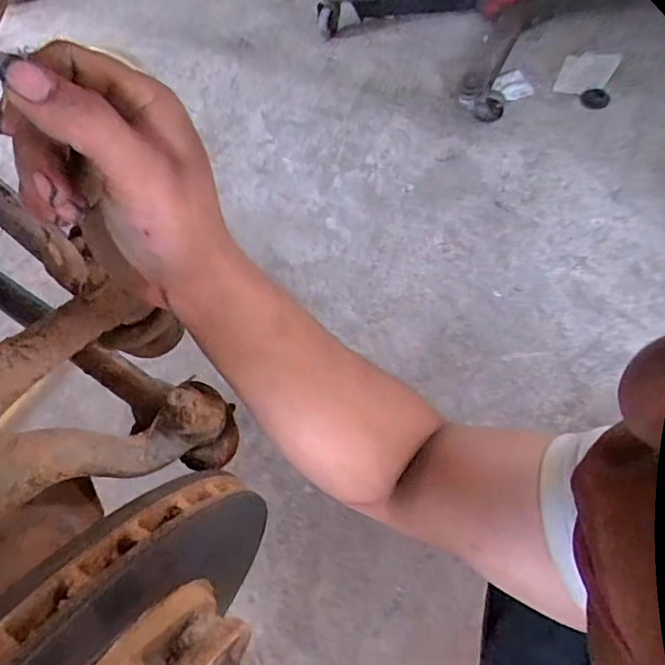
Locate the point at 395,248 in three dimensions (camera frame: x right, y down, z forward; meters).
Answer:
(0.123, -0.165, 1.018)

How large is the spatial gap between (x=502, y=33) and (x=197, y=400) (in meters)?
1.279

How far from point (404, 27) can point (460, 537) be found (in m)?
1.478

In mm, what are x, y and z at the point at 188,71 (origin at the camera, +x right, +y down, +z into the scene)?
(-385, -697, 1381)

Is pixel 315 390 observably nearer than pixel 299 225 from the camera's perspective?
Yes

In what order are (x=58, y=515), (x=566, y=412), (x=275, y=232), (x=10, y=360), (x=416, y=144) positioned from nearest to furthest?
(x=10, y=360)
(x=58, y=515)
(x=566, y=412)
(x=275, y=232)
(x=416, y=144)

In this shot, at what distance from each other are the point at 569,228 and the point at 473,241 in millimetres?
199

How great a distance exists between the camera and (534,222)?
103.7 cm

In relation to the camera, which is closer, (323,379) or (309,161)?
(323,379)

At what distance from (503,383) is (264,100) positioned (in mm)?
939

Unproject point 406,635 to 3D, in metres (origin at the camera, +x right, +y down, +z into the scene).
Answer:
(0.093, 0.384, 0.655)

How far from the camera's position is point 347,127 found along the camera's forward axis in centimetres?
123.2

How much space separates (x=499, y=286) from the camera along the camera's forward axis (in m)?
0.936

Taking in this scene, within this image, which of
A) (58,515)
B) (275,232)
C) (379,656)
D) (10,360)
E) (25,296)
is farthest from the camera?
(275,232)

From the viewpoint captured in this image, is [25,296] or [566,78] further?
[566,78]

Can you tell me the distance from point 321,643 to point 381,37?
4.747 ft

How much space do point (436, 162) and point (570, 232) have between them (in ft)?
1.045

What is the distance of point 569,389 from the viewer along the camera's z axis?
2.707 feet

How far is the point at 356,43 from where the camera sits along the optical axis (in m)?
1.427

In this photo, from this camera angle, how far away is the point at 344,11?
1.486 metres

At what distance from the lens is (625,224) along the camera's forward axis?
1017 millimetres

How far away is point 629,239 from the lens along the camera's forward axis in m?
0.993

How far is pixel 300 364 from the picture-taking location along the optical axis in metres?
0.290
